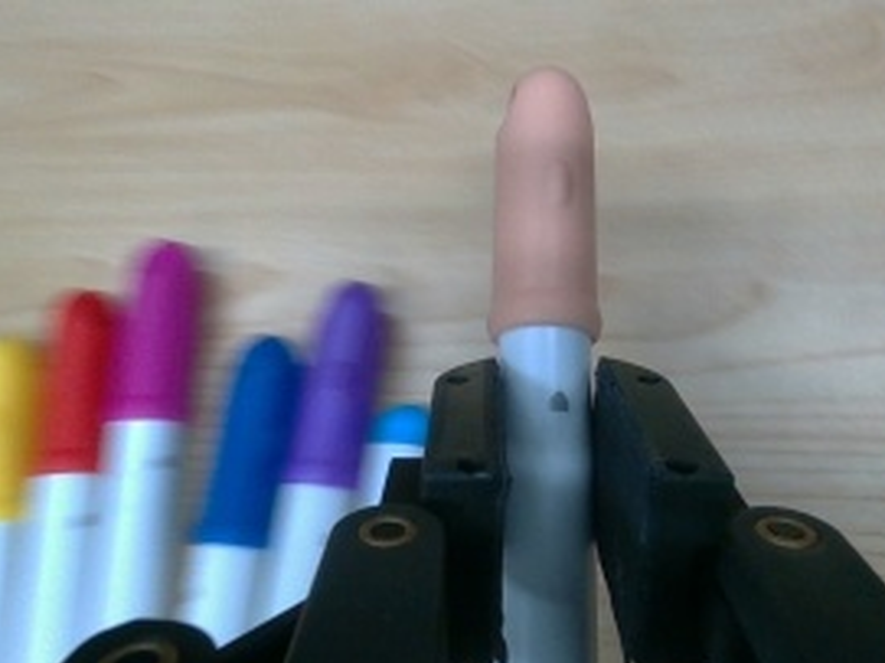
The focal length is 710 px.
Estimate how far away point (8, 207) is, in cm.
20.4
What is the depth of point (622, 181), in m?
0.170
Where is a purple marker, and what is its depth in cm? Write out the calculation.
Pixel: (315, 498)
Edges: (291, 448), (358, 463)
Apparent span = √((358 - 291)² + (463 - 448)²) = 69 px
Actual span ≈ 1.4 cm
Distance from the camera = focal length × actual span / apparent span = 710 × 1.4 / 69 = 14.4 cm
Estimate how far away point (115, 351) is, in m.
0.169
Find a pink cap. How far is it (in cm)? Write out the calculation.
Pixel: (158, 341)
Edges: (121, 328), (192, 336)
Apparent span = √((192 - 121)² + (336 - 328)²) = 71 px
Actual span ≈ 1.6 cm
Distance from the camera = focal length × actual span / apparent span = 710 × 1.6 / 71 = 16.0 cm
